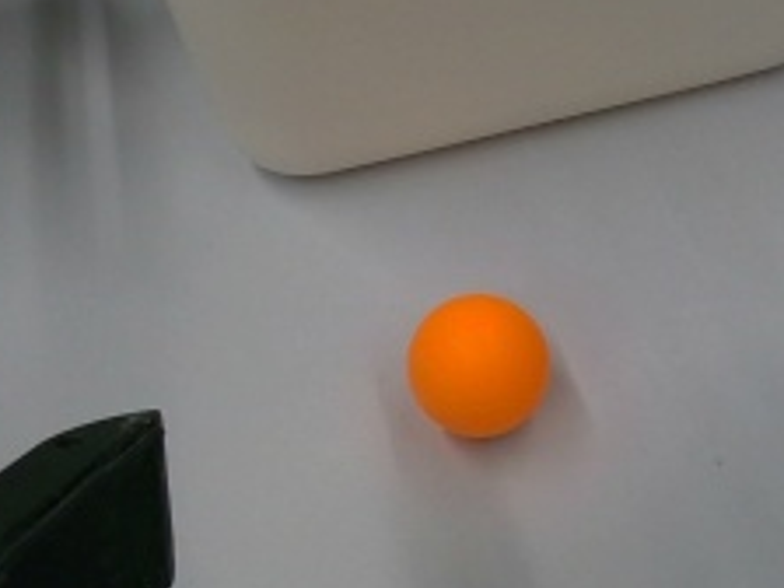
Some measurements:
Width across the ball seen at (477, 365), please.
39 mm
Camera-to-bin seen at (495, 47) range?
247 mm
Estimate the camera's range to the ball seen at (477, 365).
199 mm
